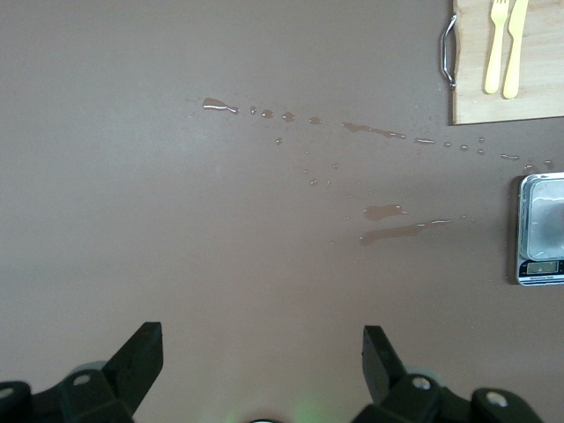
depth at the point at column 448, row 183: 24.0 in
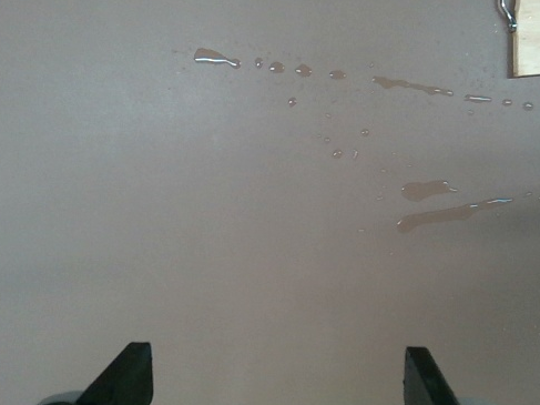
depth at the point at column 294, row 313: 25.9 in
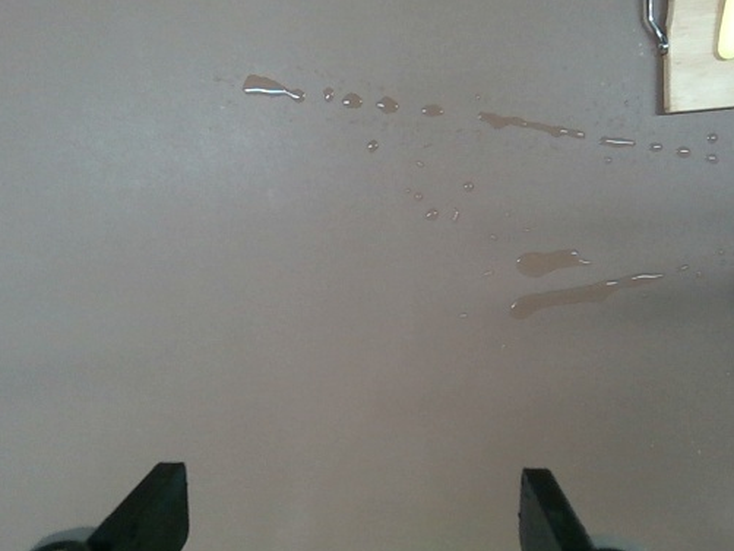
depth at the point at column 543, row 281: 24.2 in
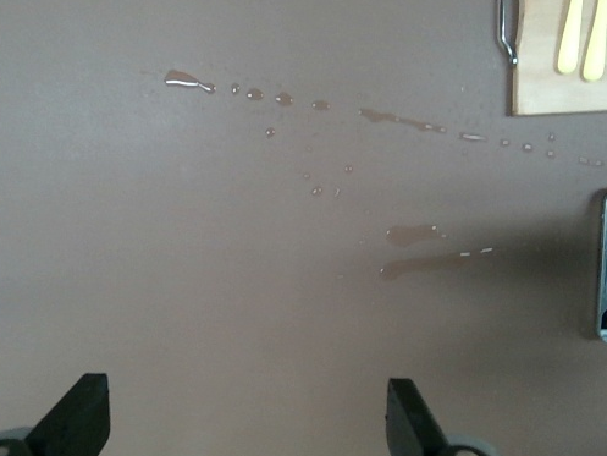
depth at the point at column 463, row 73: 23.2 in
